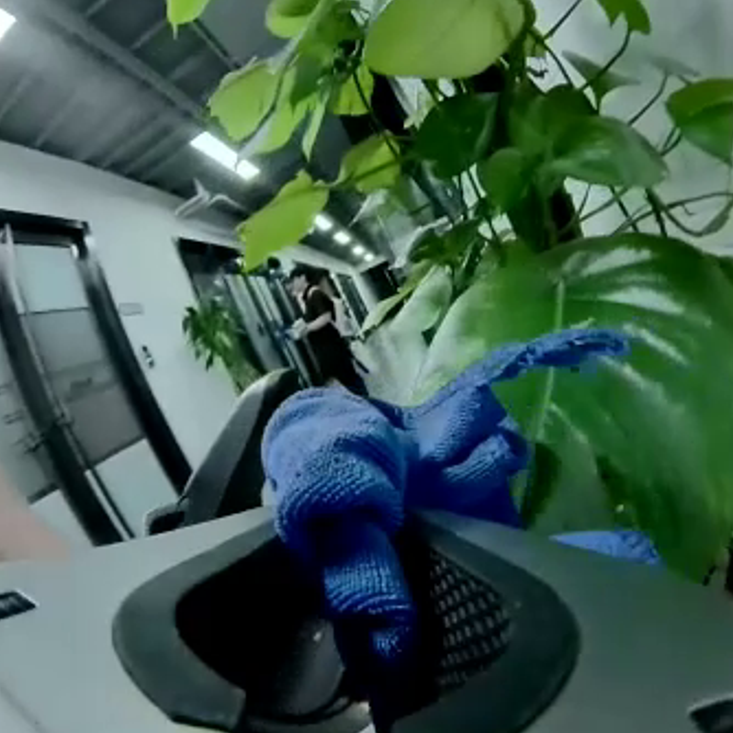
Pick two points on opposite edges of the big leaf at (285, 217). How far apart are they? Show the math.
Actual size ≈ 17.3 cm
Endpoints: (244, 254), (323, 185)
Size in pixels = √((323 - 244)² + (254 - 185)²) = 105 px
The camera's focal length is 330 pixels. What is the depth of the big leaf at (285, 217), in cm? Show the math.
Depth = focal length × actual size / size in pixels = 330 × 17.3 / 105 = 54.4 cm
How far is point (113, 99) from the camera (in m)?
2.063
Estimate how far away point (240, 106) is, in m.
0.285
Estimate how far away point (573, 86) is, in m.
0.268
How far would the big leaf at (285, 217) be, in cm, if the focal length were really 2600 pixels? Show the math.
Depth = focal length × actual size / size in pixels = 2600 × 17.3 / 105 = 428.4 cm
